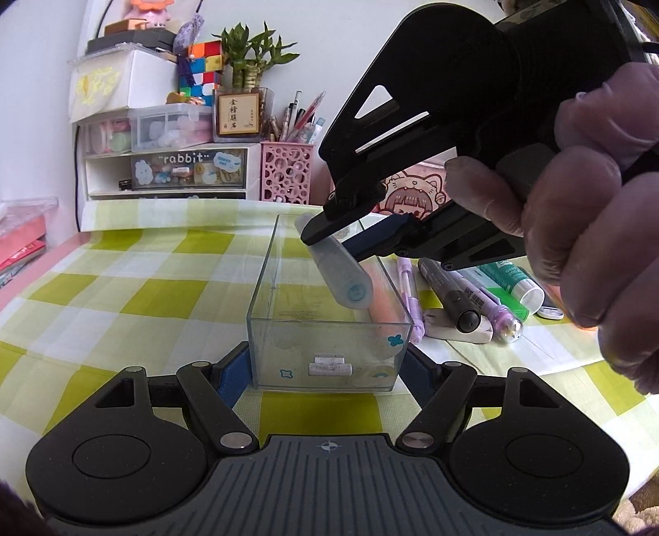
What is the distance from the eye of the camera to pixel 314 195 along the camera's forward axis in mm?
470

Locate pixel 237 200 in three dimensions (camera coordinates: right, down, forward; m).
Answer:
(-0.099, -0.084, 0.315)

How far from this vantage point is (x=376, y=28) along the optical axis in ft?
1.200

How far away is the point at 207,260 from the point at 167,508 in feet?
0.842

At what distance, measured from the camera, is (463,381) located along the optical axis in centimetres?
8.6

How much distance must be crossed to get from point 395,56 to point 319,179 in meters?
0.397

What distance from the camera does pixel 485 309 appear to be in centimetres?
21.6

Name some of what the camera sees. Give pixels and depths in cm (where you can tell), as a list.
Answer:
- green-and-white checked tablecloth (123, 264): 24.8 cm
- potted lucky bamboo (247, 62): 34.3 cm
- clear box (329, 330)
- table (123, 296): 20.2 cm

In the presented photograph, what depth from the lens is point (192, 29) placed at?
0.989ft

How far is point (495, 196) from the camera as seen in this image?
86 millimetres

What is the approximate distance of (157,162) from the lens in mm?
299

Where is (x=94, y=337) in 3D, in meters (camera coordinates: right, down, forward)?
(-0.153, 0.039, 0.156)

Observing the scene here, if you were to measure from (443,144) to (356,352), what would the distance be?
0.302 feet

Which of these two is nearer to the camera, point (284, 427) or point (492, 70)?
point (492, 70)

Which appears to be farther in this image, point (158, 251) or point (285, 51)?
point (285, 51)

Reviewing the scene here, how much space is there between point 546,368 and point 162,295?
11.30 inches

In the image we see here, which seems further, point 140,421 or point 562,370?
point 562,370

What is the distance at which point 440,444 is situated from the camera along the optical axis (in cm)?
5.8
